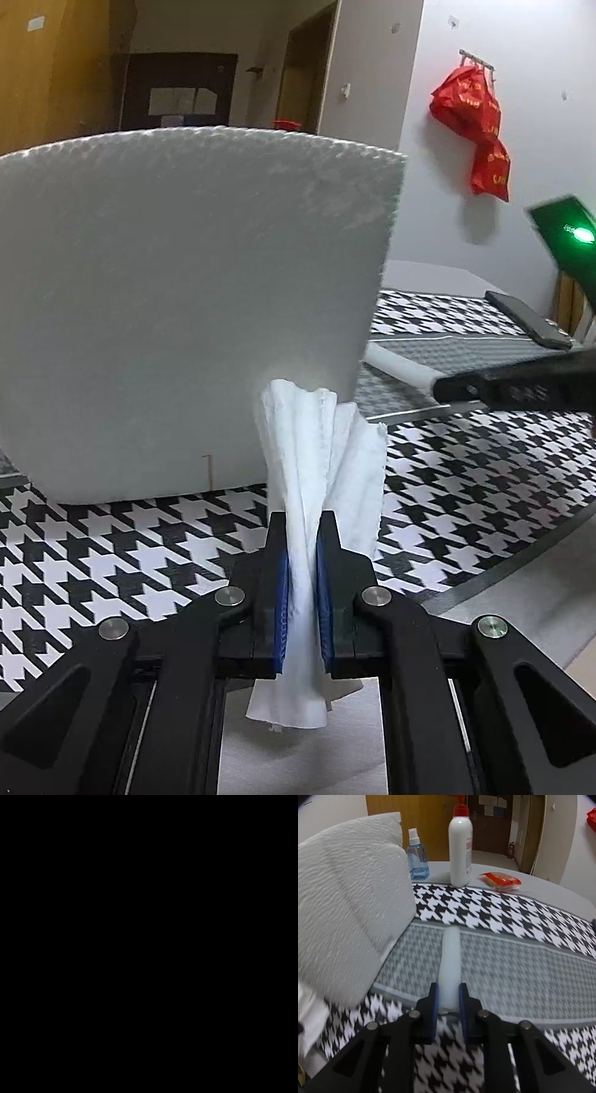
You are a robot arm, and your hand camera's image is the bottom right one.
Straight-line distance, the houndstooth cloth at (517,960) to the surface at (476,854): 339.9 cm.
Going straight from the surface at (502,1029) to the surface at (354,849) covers 16.1 cm.
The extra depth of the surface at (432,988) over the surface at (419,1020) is 3.8 cm.
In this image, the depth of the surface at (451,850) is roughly 21.1 cm.
